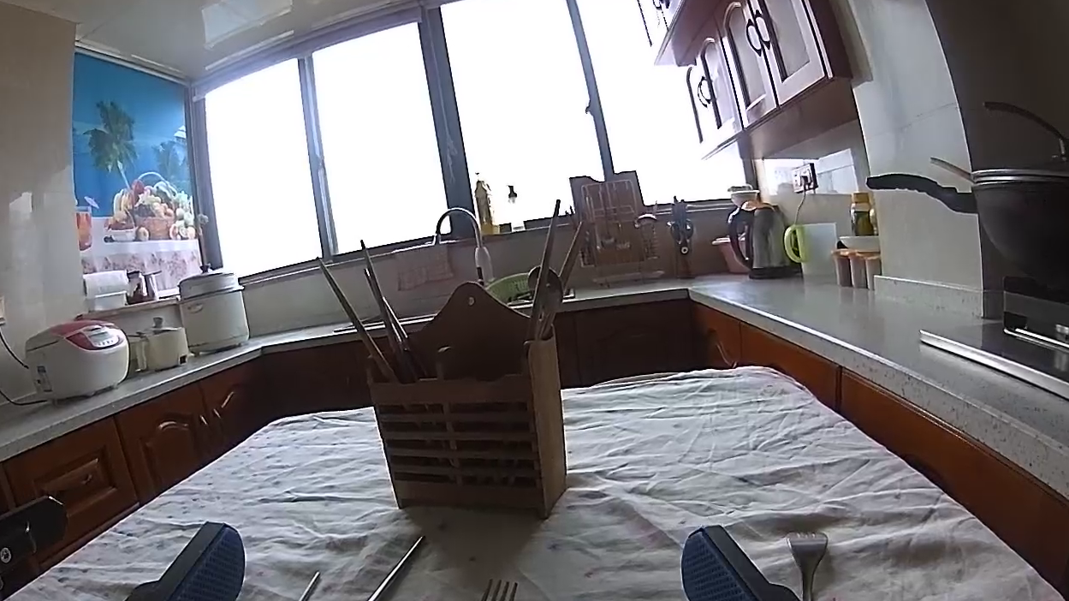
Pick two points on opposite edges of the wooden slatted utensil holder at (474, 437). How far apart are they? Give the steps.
Physical size ≈ 18.9 cm
Edge pixels: (457, 289), (473, 507)
Size in the image = sqrt((473 - 457)^2 + (507 - 289)^2) = 219 px
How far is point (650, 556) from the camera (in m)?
0.318
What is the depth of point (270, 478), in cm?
57.7
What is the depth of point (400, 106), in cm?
223.9
